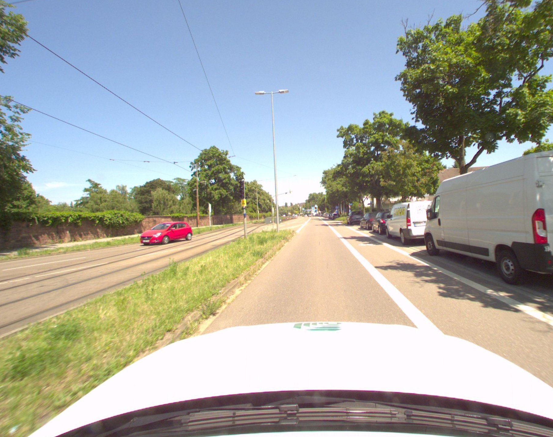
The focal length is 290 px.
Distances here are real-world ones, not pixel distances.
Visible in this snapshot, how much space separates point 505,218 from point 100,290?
8966 mm

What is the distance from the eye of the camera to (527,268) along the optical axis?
4.96m

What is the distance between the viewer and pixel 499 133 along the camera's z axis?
10.4m

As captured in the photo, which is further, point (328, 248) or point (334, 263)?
point (328, 248)

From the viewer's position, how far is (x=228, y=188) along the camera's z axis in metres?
60.3

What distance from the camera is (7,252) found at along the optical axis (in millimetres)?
19786

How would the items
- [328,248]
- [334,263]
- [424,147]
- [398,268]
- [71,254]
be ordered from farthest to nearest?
[71,254] > [424,147] > [328,248] > [334,263] > [398,268]

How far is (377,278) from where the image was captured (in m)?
6.40

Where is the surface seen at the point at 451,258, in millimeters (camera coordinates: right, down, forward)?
(5242, 1177, 8215)

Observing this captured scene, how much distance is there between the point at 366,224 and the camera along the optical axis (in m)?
23.8

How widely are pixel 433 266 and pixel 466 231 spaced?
124 centimetres

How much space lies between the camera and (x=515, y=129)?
10448mm

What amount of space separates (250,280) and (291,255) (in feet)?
12.6

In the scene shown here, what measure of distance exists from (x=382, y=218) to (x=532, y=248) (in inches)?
530

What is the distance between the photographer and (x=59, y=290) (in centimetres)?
790

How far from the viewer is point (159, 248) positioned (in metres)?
18.2

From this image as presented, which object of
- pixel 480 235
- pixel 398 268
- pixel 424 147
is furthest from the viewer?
pixel 424 147

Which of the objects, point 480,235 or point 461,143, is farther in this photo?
point 461,143

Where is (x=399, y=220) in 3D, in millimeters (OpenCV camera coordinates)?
(5650, 105, 12756)

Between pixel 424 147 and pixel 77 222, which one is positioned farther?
pixel 77 222

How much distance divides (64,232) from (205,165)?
137 ft

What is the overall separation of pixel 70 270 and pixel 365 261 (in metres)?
10.1

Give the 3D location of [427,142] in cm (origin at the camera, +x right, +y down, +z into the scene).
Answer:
(813, -398, 1467)
